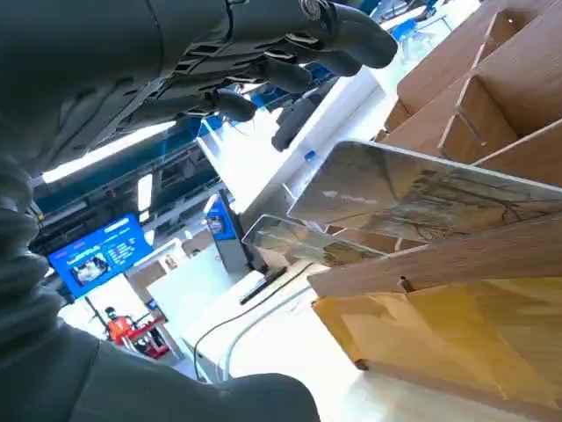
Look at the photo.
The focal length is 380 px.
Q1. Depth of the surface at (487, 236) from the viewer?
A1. ~3.9 inches

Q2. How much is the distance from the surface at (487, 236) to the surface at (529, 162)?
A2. ~1.1 inches

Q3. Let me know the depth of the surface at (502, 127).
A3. ~6.8 inches

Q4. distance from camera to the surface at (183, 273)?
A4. ~63.9 inches

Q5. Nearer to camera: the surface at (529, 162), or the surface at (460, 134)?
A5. the surface at (529, 162)

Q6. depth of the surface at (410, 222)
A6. ~4.2 inches

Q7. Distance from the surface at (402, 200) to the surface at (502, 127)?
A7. ~4.6 inches

